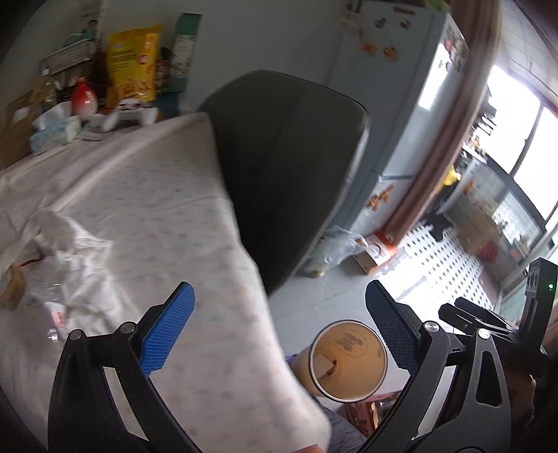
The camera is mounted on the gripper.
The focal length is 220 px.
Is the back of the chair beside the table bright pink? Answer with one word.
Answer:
No
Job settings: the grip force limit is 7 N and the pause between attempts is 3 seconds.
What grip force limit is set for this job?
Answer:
The grip force limit is 7 N.
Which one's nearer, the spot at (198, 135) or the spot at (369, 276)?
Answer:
the spot at (198, 135)
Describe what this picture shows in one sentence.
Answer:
A tilted indoor view shows a table with a pale patterned cover and crumpled plastic on it, a dark chair, a tan container on a light floor, and a large grey cabinet or fridge behind, with black gripper parts along the bottom.
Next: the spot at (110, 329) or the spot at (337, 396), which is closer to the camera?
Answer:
the spot at (110, 329)
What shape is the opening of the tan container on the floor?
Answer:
The opening is round.
